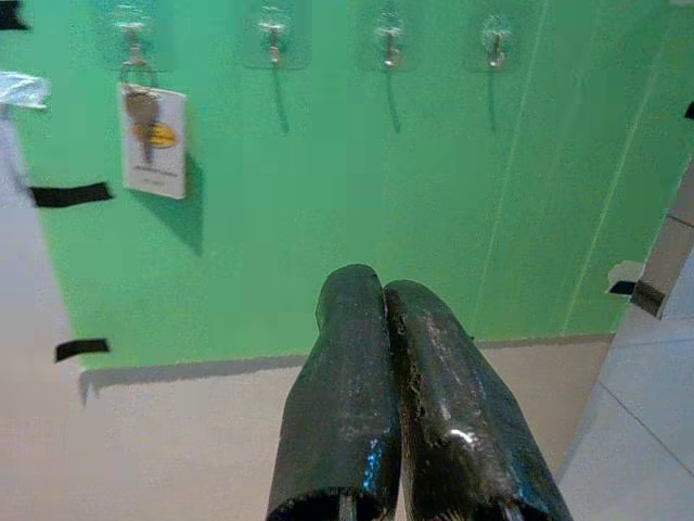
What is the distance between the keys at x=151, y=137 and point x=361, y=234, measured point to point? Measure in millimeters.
181 millimeters
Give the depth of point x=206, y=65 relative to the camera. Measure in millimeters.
304 millimeters
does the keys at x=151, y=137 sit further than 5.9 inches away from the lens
yes
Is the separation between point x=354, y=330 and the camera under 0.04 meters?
no
